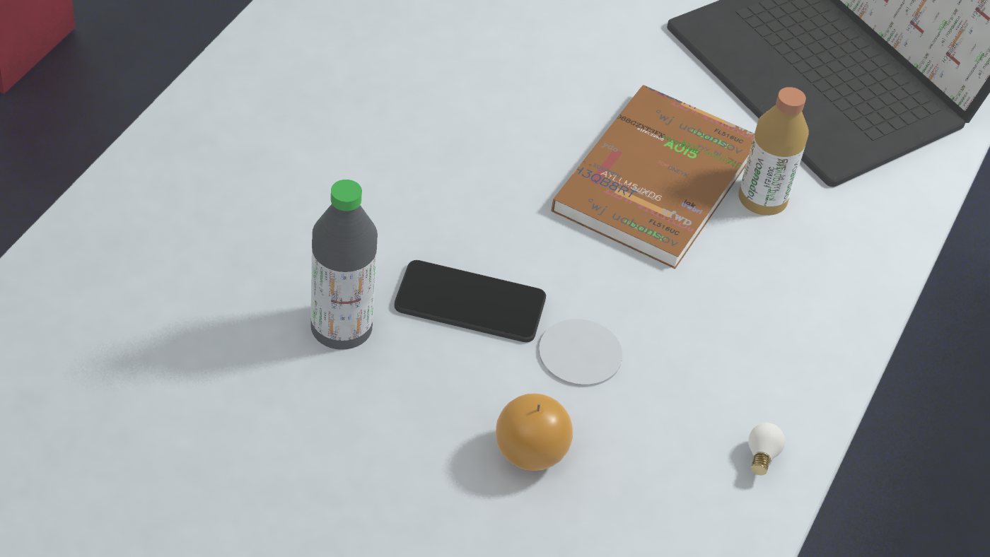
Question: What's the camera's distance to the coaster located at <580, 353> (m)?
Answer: 1.87 meters

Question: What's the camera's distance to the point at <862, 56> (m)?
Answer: 2.22 meters

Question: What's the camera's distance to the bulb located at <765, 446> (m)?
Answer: 1.78 meters

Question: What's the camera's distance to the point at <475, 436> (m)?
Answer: 1.80 meters

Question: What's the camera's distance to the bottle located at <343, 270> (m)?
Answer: 1.76 meters

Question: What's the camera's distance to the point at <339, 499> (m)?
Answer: 1.73 meters

